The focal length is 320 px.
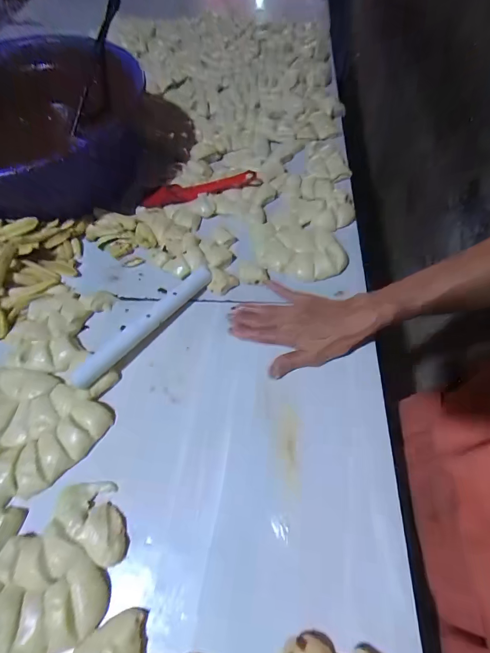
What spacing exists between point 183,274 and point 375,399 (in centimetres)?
32.3

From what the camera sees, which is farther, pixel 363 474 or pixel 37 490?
pixel 363 474

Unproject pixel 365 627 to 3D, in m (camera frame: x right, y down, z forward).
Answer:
(0.117, 0.292, 0.315)

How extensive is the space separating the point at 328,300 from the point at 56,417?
0.359 metres

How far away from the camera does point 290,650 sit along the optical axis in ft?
0.893

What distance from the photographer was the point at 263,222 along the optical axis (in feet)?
1.761

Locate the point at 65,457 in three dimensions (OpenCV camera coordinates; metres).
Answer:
(-0.203, 0.149, 0.369)

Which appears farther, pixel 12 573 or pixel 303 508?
pixel 303 508

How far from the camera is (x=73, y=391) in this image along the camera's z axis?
0.398 meters

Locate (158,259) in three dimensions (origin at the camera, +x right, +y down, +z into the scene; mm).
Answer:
(-134, -103, 502)

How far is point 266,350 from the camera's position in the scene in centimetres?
45.5

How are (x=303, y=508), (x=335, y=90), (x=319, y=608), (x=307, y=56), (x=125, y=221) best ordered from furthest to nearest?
(x=307, y=56) → (x=335, y=90) → (x=125, y=221) → (x=303, y=508) → (x=319, y=608)

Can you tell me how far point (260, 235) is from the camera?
0.524 m

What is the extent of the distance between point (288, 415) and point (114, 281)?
330 millimetres

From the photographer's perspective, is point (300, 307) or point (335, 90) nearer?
point (300, 307)

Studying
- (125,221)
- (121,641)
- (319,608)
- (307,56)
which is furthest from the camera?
(307,56)

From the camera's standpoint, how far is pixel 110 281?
1.647ft

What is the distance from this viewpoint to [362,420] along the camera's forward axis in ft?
1.411

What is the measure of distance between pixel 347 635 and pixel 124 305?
462 millimetres

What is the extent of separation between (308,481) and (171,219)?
1.495 feet

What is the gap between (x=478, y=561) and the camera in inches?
10.82

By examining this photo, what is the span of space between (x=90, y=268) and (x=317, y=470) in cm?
45.2

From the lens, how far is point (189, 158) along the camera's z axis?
2.033ft
